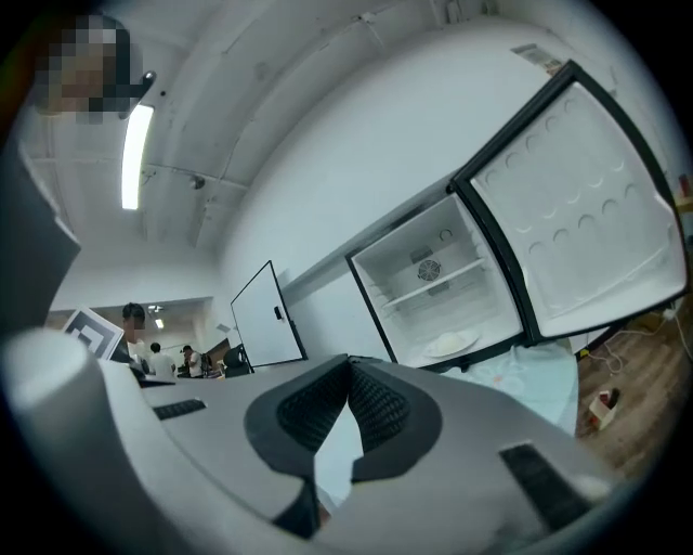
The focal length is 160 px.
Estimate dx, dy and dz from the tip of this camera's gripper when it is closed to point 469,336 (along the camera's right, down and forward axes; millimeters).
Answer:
(380, 134, 309)

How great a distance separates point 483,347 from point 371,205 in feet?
3.18

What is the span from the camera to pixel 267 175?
1.71 meters

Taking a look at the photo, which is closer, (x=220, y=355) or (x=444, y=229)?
(x=444, y=229)

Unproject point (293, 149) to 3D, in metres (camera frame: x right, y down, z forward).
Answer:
(-0.567, -1.349, 1.456)

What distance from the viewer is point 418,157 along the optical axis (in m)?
0.84

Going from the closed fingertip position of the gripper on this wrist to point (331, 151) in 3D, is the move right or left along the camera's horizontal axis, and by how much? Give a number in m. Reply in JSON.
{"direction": "left", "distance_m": 0.121}

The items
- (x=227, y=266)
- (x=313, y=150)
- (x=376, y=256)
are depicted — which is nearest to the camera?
(x=376, y=256)

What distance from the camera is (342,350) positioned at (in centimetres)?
137.1

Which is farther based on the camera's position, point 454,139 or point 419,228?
point 454,139

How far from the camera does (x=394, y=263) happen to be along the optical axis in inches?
26.79

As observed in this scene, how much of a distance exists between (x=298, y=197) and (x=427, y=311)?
1.41m

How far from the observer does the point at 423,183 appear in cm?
84.3

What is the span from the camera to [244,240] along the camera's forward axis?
203.5cm

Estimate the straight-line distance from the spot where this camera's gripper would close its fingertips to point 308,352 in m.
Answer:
1.76

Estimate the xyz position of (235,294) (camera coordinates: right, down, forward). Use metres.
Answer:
(-1.739, 0.298, 2.265)

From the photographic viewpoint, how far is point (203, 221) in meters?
2.13

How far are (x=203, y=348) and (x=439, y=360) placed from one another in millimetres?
4961

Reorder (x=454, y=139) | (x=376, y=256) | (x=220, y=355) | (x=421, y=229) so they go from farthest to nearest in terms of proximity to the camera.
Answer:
(x=220, y=355) > (x=454, y=139) > (x=376, y=256) > (x=421, y=229)

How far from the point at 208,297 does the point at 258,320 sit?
1.89 metres

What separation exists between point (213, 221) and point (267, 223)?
152.4 cm

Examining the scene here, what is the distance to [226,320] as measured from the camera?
2.55 meters

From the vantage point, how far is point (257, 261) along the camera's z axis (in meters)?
1.83

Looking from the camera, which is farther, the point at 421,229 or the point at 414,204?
the point at 414,204

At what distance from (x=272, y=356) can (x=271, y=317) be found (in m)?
0.44

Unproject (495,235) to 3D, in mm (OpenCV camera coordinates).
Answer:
(331, -88, 287)

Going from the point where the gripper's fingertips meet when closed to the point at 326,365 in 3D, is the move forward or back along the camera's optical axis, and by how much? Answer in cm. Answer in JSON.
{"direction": "back", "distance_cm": 2.0}
